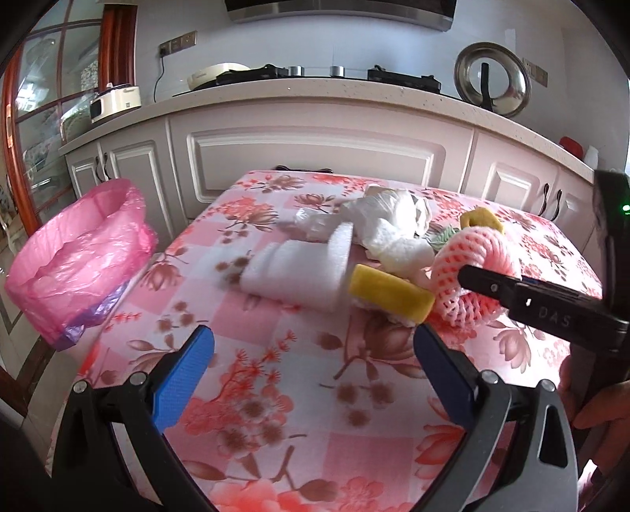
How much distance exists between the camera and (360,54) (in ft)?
2.33

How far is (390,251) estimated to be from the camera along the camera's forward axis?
18.5cm

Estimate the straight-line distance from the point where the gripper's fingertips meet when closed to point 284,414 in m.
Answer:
0.07

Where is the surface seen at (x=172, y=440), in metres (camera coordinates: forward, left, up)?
(0.108, 0.096, -0.123)

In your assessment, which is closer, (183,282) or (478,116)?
(183,282)

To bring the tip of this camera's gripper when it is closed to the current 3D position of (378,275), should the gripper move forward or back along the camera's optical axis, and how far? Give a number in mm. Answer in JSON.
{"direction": "forward", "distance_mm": 46}

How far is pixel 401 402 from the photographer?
140 millimetres

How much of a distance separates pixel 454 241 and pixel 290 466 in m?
0.20

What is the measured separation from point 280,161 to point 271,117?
0.10m

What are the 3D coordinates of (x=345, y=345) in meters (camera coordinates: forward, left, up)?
(0.179, -0.024, -0.067)

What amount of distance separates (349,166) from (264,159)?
196mm

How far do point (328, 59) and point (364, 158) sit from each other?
26.18 inches

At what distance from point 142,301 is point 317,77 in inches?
19.23

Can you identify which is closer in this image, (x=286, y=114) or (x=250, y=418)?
(x=250, y=418)

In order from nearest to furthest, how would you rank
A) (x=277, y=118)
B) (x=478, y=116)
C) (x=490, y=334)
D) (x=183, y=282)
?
(x=490, y=334)
(x=183, y=282)
(x=478, y=116)
(x=277, y=118)

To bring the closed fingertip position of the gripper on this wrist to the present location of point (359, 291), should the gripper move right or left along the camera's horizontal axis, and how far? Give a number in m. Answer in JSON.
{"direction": "right", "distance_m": 0.034}

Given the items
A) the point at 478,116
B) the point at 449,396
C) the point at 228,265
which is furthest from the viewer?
the point at 478,116

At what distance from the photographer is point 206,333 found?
0.10 m

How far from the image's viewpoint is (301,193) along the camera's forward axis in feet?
1.30

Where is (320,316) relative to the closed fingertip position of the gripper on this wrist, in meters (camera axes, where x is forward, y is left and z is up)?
(0.071, -0.006, -0.014)

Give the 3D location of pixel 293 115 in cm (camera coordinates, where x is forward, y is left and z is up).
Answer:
(44.3, 4.3, 29.8)

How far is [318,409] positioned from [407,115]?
49.8 centimetres

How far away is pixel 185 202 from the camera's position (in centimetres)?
63.0

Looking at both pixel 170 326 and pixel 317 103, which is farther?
pixel 317 103

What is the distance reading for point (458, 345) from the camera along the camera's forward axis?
17.3cm

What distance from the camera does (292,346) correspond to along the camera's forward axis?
7.02 inches

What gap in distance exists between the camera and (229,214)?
343 mm
